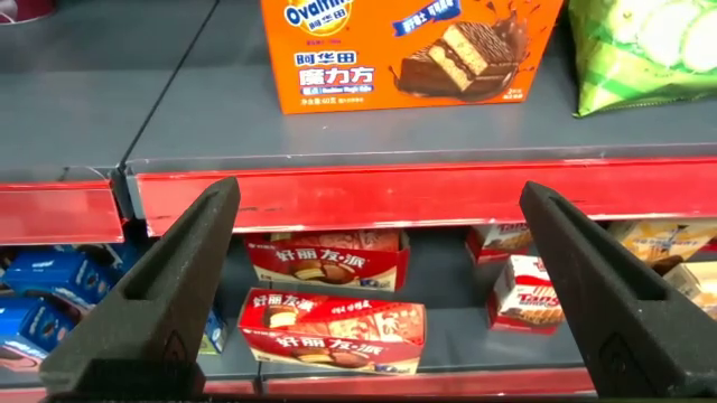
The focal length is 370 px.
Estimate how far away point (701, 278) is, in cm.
50.1
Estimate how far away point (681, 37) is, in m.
0.237
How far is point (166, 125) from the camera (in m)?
0.256
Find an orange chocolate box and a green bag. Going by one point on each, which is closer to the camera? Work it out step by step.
Orange chocolate box: pixel (309, 329), depth ≈ 48.0 cm
Green bag: pixel (645, 39), depth ≈ 24.0 cm
Compare the depths: 24.0 < 48.0
Closer: green bag
